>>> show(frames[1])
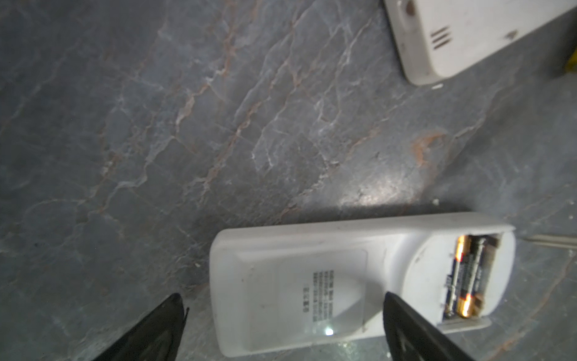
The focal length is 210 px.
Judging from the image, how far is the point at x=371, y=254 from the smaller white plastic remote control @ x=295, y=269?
3.4cm

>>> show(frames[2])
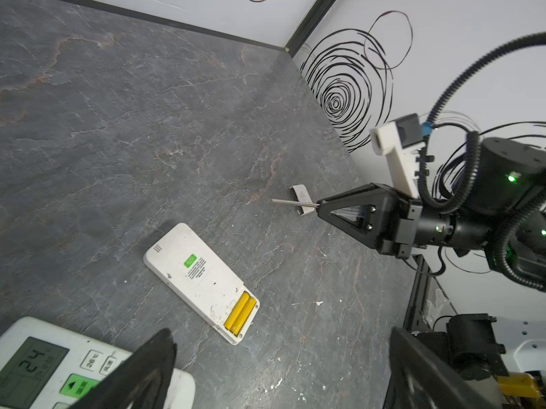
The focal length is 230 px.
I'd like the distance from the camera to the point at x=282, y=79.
59.0cm

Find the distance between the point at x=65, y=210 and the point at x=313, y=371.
33.7cm

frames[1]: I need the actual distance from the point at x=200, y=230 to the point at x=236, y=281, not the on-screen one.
2.8cm

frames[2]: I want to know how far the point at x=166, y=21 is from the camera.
42.8cm

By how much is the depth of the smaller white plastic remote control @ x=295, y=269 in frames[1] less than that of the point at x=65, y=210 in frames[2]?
13.8cm

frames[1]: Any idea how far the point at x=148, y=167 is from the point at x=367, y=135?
9.7cm

